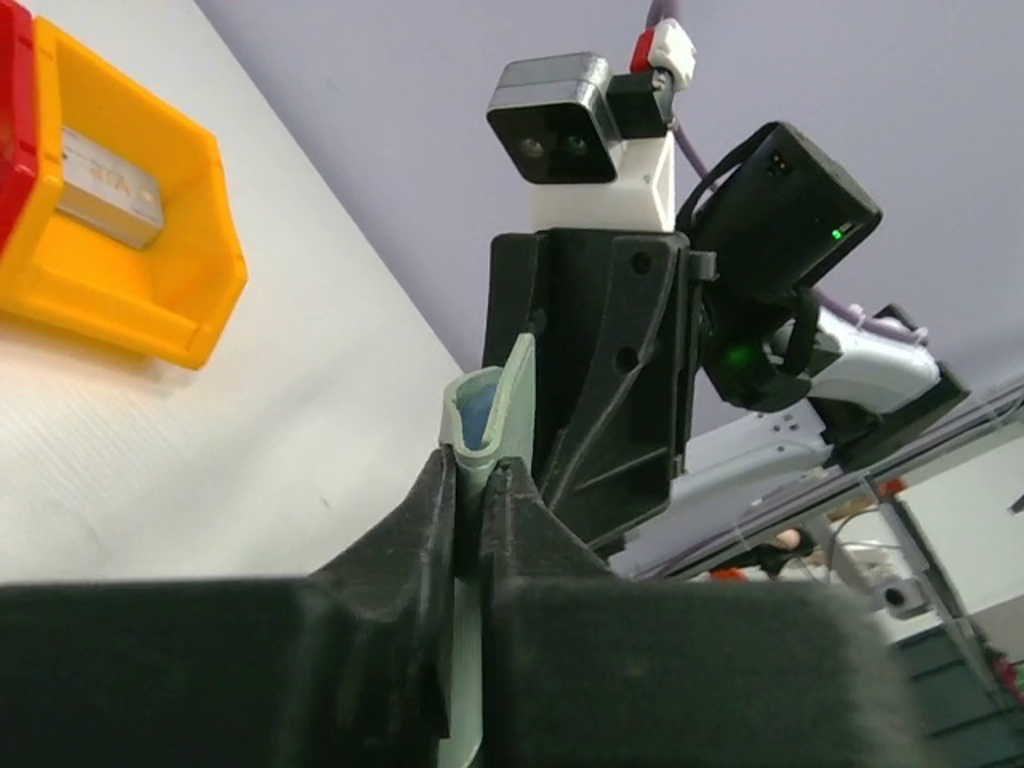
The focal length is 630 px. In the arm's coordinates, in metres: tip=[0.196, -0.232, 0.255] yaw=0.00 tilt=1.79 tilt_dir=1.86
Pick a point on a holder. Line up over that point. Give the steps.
Holder: pixel (488, 413)
Going straight down, the gripper lands: left of the image
Gap right in the image: about -0.009 m, after correcting for the viewing angle (in raw pixels, the point is right of the landing spot)
Gap up in the image: about 0.007 m
Image right, in the arm's axes = (cos(yaw), sin(yaw)) = (cos(0.00), sin(0.00)) = (1.000, 0.000)
Image up, in the arm's axes = (-sin(yaw), cos(yaw)) = (0.000, 1.000)
Move = gap right * image right + gap up * image up = -0.009 * (1.000, 0.000) + 0.007 * (0.000, 1.000) = (-0.009, 0.007) m
Target = tip + move = (0.196, -0.232) + (-0.009, 0.007) = (0.187, -0.225) m
Distance to move = sqrt((-0.009)^2 + 0.007^2) = 0.011 m
Already lined up (within 0.02 m)? 0.011 < 0.02, so yes
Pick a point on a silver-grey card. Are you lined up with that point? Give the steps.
Silver-grey card: pixel (109, 180)
Going straight down, the gripper lands: left of the image
Gap right in the image: about -0.169 m, after correcting for the viewing angle (in raw pixels, the point is right of the landing spot)
Gap up in the image: about 0.307 m
Image right, in the arm's axes = (cos(yaw), sin(yaw)) = (cos(0.00), sin(0.00)) = (1.000, 0.000)
Image up, in the arm's axes = (-sin(yaw), cos(yaw)) = (0.000, 1.000)
Move = gap right * image right + gap up * image up = -0.169 * (1.000, 0.000) + 0.307 * (0.000, 1.000) = (-0.169, 0.307) m
Target = tip + move = (0.196, -0.232) + (-0.169, 0.307) = (0.027, 0.075) m
Distance to move = sqrt((-0.169)^2 + 0.307^2) = 0.350 m
Lined up (within 0.02 m)? 0.350 >= 0.02, so no
